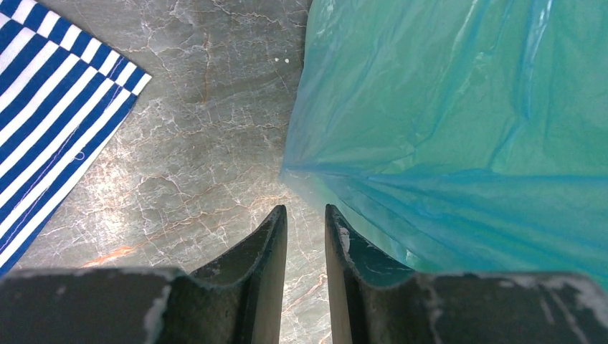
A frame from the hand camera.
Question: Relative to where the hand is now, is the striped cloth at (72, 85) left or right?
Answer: left

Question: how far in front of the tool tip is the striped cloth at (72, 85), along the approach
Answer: roughly 6.0cm

